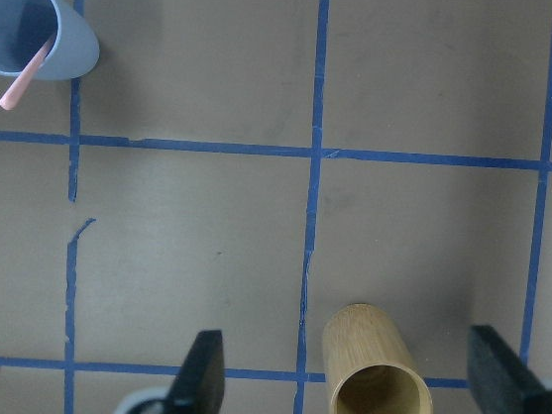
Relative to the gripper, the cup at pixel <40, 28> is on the left.
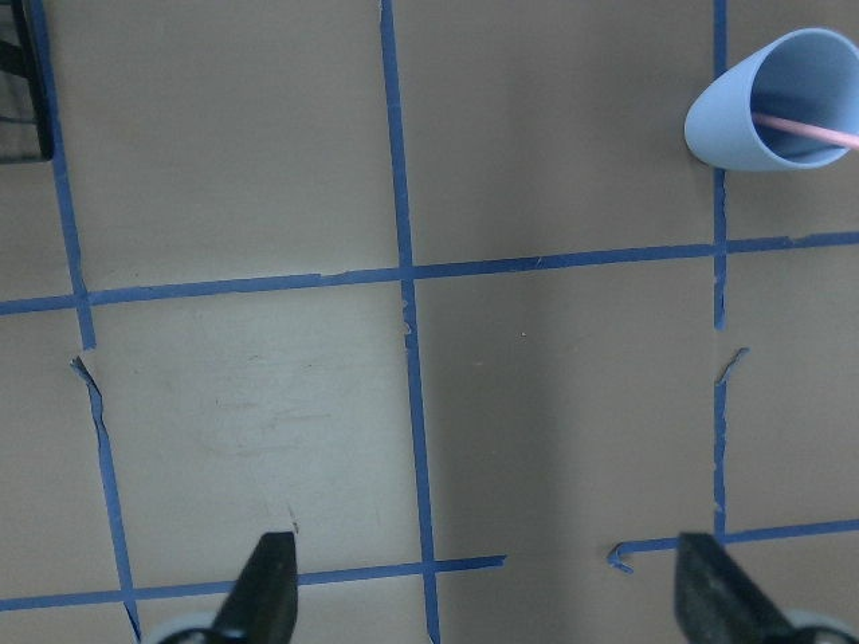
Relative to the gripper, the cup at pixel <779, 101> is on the right.
